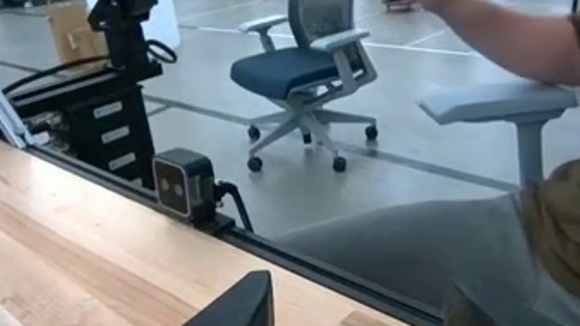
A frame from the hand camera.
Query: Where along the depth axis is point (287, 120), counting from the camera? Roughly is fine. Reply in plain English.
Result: Around 2.66 m.
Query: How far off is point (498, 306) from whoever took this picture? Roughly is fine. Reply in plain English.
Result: Maybe 0.09 m.
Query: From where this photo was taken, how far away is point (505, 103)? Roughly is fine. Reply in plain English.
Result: 0.71 m from the camera.
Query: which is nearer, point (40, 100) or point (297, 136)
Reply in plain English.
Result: Pretty sure it's point (40, 100).
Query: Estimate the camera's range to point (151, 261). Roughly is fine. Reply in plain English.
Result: Maybe 0.42 m.
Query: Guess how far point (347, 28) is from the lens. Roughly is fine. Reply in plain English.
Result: 2.57 m.
